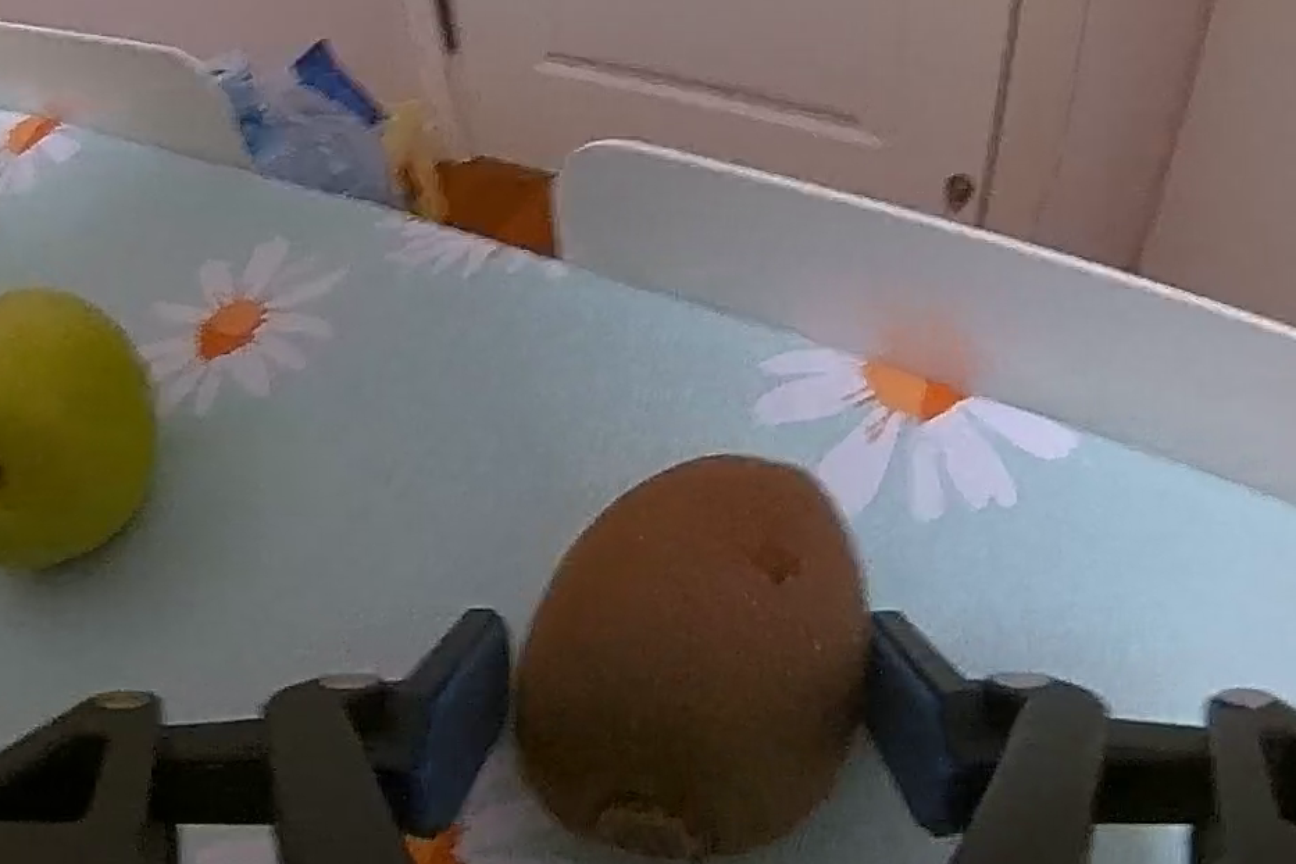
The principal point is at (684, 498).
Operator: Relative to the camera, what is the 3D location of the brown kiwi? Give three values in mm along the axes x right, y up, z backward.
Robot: (2, -32, -125)
